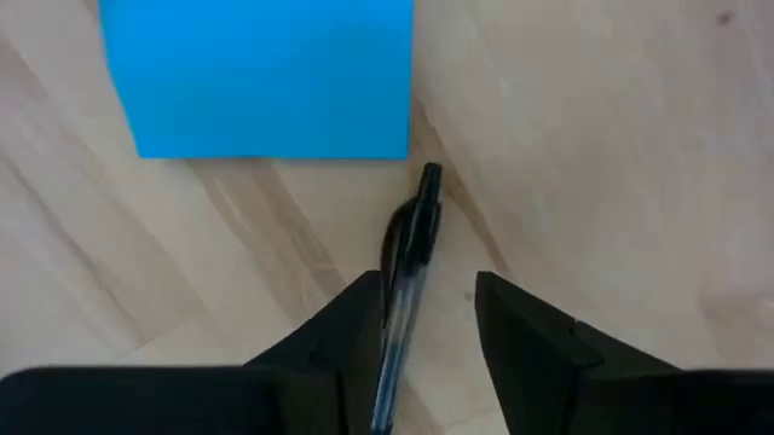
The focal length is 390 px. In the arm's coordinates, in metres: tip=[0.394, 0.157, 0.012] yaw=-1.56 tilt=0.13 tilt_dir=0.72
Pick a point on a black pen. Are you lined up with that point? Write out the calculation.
Black pen: at (413, 228)
Where the gripper would land: (426, 269)
Offset right in the picture ≈ -0.004 m
Offset up in the picture ≈ 0.013 m
Picture right, in the arm's axes = (cos(yaw), sin(yaw)) = (cos(-1.56), sin(-1.56)) = (0.011, -1.000)
Picture up, in the arm's axes = (-sin(yaw), cos(yaw)) = (1.000, 0.011)
Move = offset right × picture right + offset up × picture up = -0.004 × (0.011, -1.000) + 0.013 × (1.000, 0.011) = (0.013, 0.004) m
Target = tip + move = (0.394, 0.157) + (0.013, 0.004) = (0.407, 0.161) m
Length of the move = √(0.013² + 0.004²) = 0.014 m
Lined up (within 0.02 m)? 0.014 < 0.02, so yes
